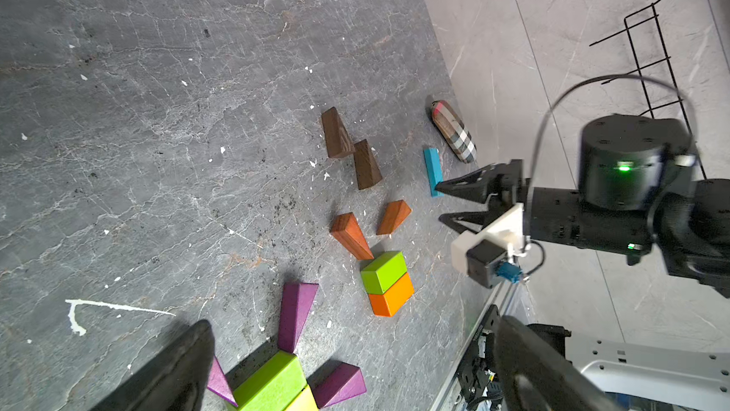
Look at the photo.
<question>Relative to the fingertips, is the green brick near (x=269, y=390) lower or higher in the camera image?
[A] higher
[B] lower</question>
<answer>B</answer>
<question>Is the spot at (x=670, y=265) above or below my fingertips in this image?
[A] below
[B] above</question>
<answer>B</answer>
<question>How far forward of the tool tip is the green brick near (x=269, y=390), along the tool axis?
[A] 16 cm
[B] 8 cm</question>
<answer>B</answer>
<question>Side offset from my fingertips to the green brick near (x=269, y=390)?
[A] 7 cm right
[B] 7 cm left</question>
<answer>B</answer>
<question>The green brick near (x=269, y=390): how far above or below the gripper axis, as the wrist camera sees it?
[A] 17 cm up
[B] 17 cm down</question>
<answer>B</answer>
